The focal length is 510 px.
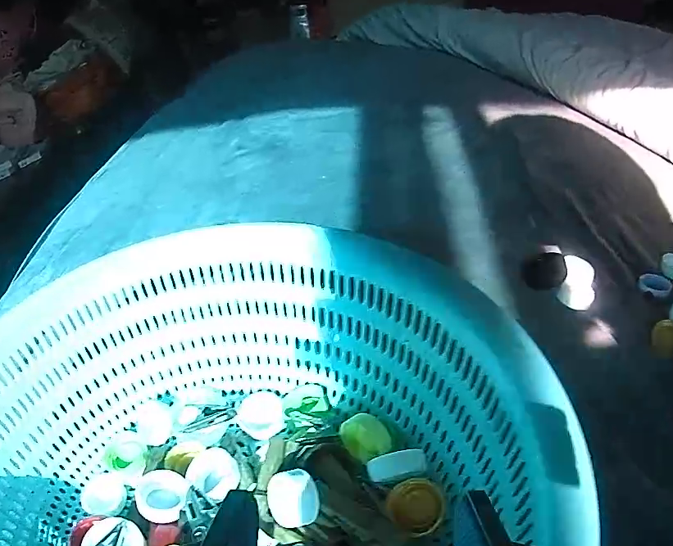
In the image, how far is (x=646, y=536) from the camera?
21.7cm

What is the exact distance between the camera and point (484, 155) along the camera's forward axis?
1.961ft

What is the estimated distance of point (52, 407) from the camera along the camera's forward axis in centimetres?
28.5

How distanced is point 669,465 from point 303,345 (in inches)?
9.91

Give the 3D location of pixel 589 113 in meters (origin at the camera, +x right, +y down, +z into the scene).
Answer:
(0.380, -0.263, 0.679)

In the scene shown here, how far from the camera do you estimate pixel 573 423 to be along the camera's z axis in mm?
165

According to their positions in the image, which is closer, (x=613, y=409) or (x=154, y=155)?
(x=613, y=409)

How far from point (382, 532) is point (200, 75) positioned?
106.0cm

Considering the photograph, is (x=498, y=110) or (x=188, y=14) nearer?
(x=498, y=110)

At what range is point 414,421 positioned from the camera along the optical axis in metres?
0.267

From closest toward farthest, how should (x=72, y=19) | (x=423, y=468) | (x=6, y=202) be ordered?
1. (x=423, y=468)
2. (x=6, y=202)
3. (x=72, y=19)

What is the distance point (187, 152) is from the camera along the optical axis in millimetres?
697

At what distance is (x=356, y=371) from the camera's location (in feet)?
0.972

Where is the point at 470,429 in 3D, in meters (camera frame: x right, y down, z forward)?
(0.063, 0.072, 0.221)

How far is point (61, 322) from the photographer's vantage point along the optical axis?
29.0 centimetres

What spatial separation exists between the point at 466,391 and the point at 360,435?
73mm

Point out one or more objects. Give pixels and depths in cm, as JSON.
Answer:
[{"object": "basket", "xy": [43, 316], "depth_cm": 28.4}]

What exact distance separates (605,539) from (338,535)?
153mm
